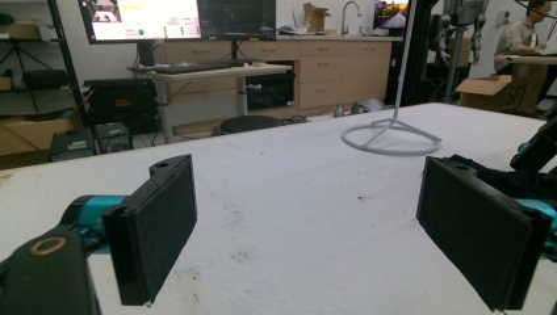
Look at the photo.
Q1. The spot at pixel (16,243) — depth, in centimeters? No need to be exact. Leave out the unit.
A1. 21

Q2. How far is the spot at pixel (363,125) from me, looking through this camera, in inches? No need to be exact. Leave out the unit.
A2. 22

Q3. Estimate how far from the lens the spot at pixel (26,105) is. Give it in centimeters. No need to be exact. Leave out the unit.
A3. 247

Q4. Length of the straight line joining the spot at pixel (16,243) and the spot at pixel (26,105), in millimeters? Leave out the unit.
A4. 3065

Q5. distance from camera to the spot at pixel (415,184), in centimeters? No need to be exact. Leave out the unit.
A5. 31

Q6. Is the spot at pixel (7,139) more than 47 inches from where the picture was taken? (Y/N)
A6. Y

